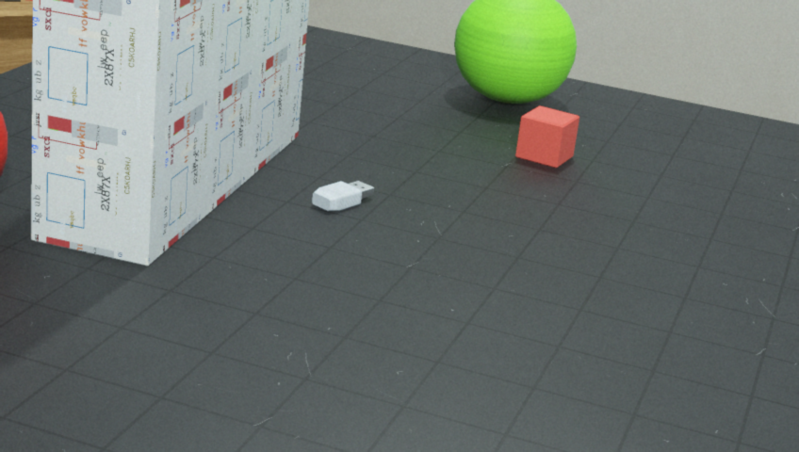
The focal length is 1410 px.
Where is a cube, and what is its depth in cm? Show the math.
Position in the image: (547, 137)
Edges: (519, 132), (574, 141)
Span in the image = √((574 − 519)² + (141 − 132)²) = 56 px
Real span ≈ 3.4 cm
Depth = focal length × real span / span in the image = 1410 × 3.4 / 56 = 85.6 cm
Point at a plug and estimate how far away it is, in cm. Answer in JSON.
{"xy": [341, 195], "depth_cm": 73.0}
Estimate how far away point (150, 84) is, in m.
0.612
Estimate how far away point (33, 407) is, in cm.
52.3
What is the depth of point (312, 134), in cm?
84.0
